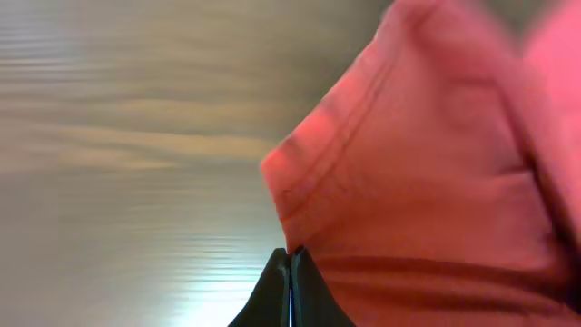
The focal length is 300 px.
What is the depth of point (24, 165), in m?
0.223
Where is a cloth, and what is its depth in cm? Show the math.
Location: (402, 175)
Edge pixels: (266, 181), (566, 156)
Size in pixels = √((566 - 266)² + (181 - 156)²) = 301 px
Physical size ≈ 18.3 cm
Distance = focal length × physical size / size in pixels = 300 × 18.3 / 301 = 18.2 cm
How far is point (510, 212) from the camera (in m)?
0.179
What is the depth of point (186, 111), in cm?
21.2
